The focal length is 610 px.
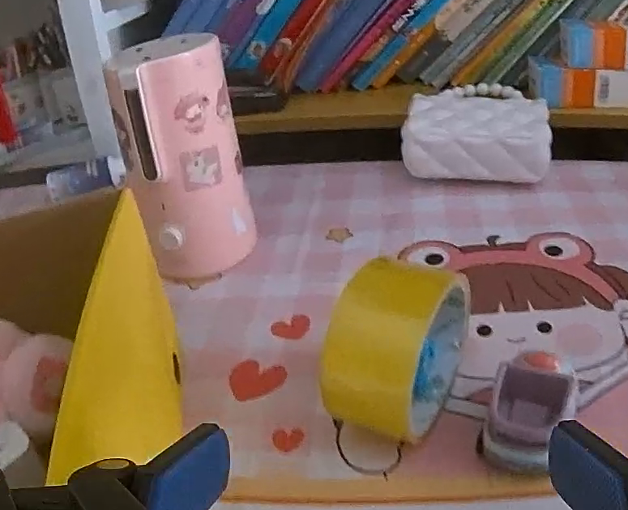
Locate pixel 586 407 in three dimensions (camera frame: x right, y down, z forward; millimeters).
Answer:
(142, 80, 288)

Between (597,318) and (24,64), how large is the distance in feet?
2.625

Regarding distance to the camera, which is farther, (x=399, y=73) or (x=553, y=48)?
(x=399, y=73)

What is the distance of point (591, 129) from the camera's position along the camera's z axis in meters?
0.542

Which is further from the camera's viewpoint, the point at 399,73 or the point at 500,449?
the point at 399,73

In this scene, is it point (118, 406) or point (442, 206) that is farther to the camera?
point (442, 206)

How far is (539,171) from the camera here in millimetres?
476

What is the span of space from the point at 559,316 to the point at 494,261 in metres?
0.072

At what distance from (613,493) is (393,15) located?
0.566 m

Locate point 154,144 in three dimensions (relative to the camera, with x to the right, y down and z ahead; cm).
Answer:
(-10.4, -7.1, 37.9)

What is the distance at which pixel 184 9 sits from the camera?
0.616 m

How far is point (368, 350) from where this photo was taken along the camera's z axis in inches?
9.91

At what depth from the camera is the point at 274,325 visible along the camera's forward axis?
384 mm

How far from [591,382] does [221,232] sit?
26.6 cm

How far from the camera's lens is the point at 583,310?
0.353 metres

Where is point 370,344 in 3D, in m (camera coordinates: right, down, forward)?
(0.024, 0.038, 0.252)

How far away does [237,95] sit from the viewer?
0.614 meters

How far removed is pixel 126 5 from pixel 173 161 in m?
0.292

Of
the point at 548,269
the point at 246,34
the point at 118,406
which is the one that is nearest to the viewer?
the point at 118,406

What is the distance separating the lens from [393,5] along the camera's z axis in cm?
57.4

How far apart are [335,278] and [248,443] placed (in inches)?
5.91

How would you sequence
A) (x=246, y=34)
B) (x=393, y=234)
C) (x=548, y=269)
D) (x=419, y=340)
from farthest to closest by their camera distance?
(x=246, y=34)
(x=393, y=234)
(x=548, y=269)
(x=419, y=340)

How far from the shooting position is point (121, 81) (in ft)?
1.178
